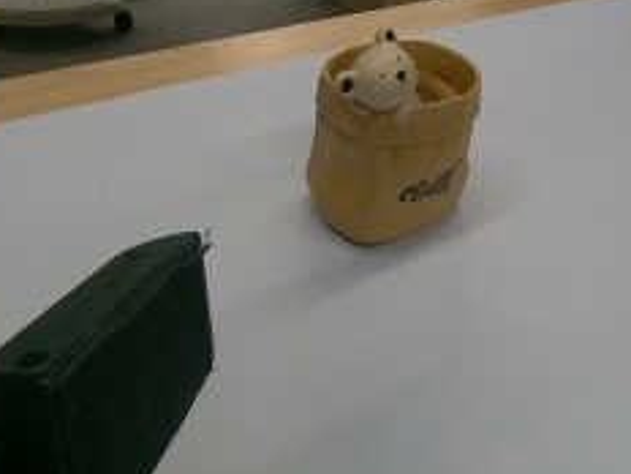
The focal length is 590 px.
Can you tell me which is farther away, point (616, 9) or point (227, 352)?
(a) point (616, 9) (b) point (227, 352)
a
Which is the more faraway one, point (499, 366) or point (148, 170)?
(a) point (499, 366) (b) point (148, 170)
b
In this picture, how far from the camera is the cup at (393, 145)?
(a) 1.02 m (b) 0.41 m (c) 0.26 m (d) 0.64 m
c
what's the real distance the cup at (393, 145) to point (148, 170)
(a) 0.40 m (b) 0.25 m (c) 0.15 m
c
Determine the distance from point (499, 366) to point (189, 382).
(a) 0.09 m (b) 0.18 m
b
